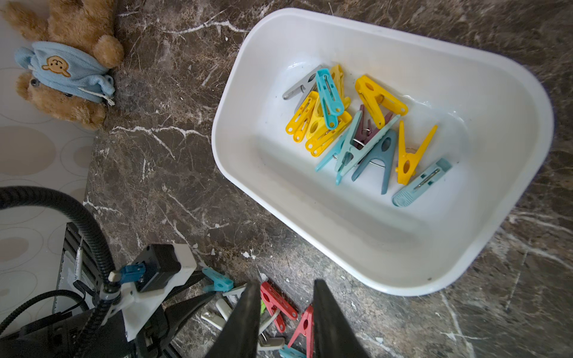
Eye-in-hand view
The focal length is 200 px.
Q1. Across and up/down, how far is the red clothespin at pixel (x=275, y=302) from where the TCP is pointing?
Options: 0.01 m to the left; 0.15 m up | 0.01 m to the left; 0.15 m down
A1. 0.01 m to the left; 0.15 m down

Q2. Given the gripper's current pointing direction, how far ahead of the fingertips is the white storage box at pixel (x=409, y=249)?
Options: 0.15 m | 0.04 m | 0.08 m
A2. 0.08 m

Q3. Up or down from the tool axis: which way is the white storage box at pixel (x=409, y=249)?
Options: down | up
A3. down

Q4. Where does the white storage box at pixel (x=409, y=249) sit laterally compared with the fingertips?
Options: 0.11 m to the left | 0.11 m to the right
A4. 0.11 m to the right

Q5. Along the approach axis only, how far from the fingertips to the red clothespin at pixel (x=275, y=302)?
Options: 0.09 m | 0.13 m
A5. 0.09 m

